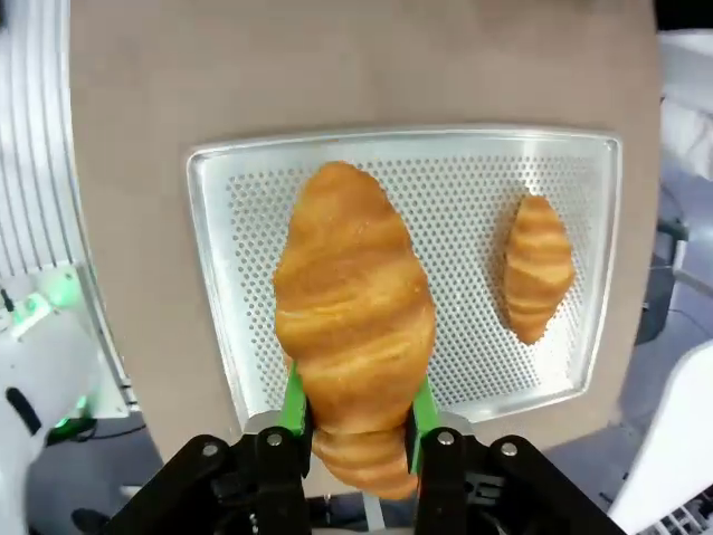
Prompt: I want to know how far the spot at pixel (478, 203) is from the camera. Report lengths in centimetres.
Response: That's 34.7 cm.

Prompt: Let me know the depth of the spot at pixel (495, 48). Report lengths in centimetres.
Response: Looks like 30.3 cm.

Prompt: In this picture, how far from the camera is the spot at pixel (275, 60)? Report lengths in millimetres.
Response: Approximately 287 mm.

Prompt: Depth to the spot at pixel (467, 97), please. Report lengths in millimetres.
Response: Somewhere near 315 mm.

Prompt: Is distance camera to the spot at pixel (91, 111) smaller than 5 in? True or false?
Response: False.

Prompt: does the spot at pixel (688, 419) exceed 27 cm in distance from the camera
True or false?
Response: True.

